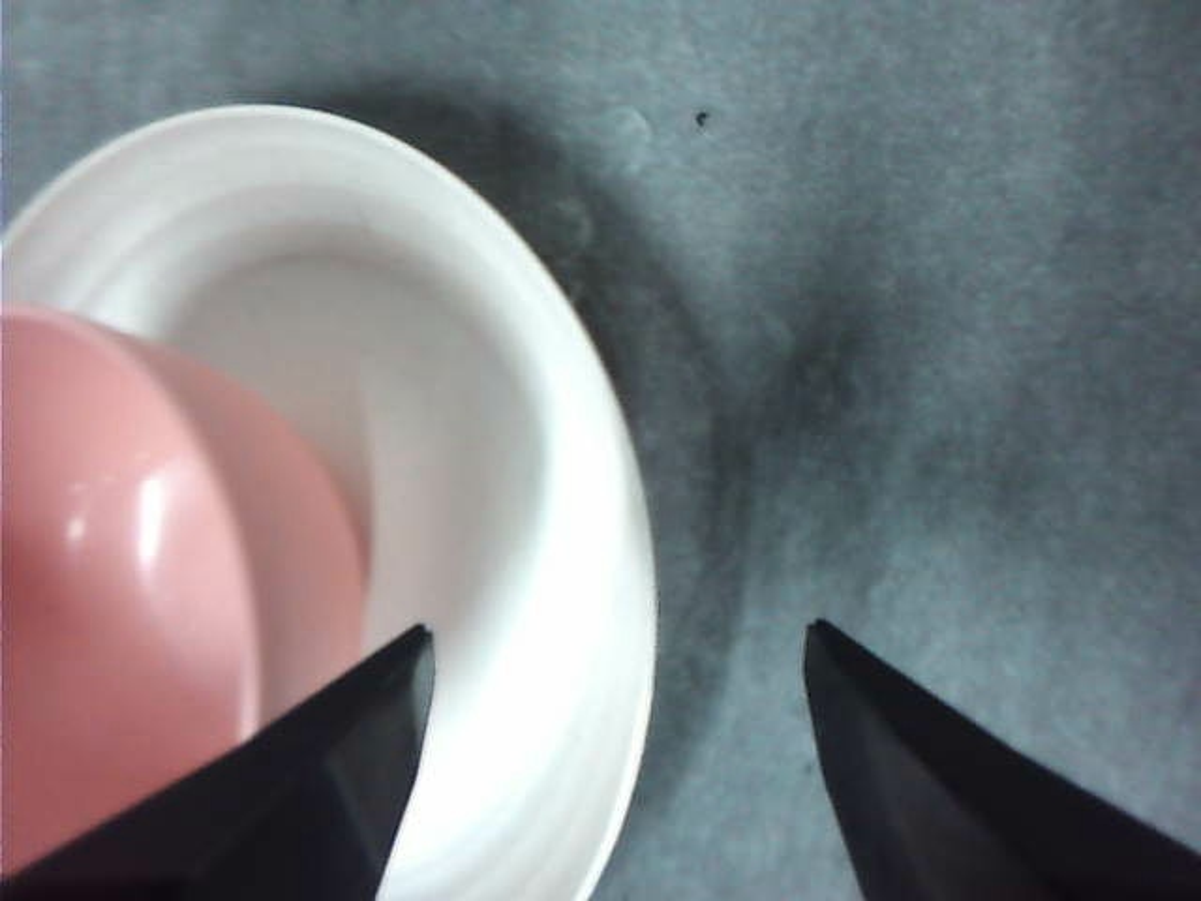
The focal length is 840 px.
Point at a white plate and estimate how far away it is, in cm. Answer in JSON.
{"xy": [289, 244], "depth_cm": 20.1}
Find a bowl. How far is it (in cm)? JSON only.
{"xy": [184, 558], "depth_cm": 21.0}
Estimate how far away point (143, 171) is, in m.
0.194
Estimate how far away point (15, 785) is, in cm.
18.2
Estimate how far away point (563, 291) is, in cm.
17.8
